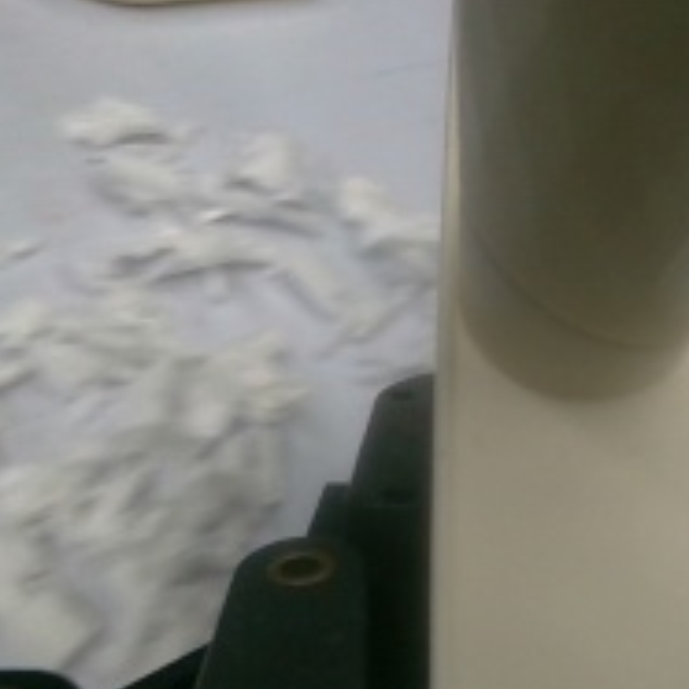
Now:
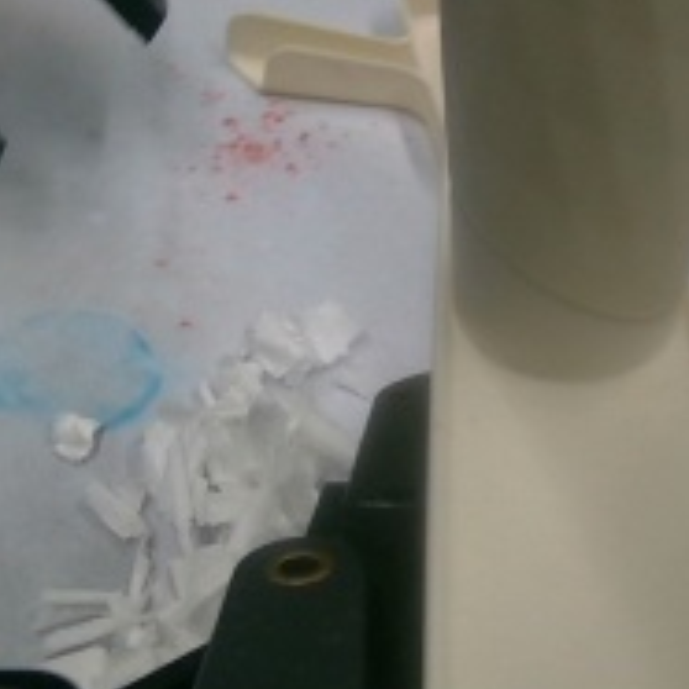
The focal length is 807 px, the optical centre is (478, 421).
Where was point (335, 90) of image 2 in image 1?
out of view
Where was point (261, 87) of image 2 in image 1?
out of view
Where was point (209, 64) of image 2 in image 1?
out of view
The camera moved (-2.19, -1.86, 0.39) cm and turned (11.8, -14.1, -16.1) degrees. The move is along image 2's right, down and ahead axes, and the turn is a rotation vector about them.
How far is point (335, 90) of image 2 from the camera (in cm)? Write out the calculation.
Same point in image 1: out of view, so can't triangulate
Estimated depth ≈ 35.1 cm
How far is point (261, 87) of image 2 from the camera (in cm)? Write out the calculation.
Same point in image 1: out of view, so can't triangulate
Estimated depth ≈ 34.4 cm
